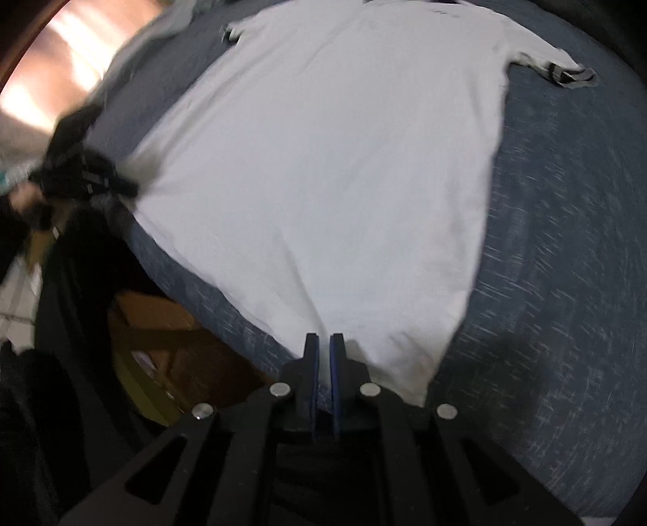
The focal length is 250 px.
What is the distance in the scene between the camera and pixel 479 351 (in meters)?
0.115

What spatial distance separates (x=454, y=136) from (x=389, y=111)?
0.058 meters

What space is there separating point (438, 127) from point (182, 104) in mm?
381

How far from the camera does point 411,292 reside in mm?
135

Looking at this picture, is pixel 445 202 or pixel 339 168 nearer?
pixel 445 202

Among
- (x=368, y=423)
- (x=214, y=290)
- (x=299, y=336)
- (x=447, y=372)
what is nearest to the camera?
(x=368, y=423)

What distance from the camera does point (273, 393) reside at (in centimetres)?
7.9

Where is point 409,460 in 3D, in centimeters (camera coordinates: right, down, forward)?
(2.2, 4.7, 4.8)

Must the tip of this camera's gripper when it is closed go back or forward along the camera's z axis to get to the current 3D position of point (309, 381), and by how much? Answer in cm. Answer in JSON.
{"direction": "back", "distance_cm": 4.0}

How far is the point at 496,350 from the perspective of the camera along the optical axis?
0.363 ft

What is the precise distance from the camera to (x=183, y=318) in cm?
82.3

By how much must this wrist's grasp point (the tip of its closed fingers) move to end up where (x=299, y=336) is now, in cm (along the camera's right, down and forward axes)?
(-1.6, 0.0, 2.2)

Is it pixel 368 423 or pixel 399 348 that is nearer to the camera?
pixel 368 423

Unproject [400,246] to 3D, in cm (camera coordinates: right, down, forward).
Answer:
(4.6, -1.8, 14.2)

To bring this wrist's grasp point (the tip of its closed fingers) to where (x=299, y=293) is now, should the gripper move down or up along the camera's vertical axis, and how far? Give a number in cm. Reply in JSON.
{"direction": "up", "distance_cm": 2.7}

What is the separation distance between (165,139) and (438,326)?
0.405 m

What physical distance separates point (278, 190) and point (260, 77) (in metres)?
0.202

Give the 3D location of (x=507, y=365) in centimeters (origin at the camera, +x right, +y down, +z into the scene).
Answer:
(10.4, 5.0, 10.6)

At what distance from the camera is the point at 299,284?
15.8 cm

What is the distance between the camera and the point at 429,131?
0.151 metres

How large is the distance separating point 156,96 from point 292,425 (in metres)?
0.674

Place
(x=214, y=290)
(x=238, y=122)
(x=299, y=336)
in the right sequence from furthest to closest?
(x=238, y=122), (x=214, y=290), (x=299, y=336)

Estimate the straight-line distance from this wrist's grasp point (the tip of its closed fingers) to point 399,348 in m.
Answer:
0.041

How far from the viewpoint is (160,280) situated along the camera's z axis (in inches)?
8.32

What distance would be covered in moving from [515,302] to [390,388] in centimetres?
9.0

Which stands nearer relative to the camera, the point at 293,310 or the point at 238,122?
the point at 293,310

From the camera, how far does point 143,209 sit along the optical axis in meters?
0.244
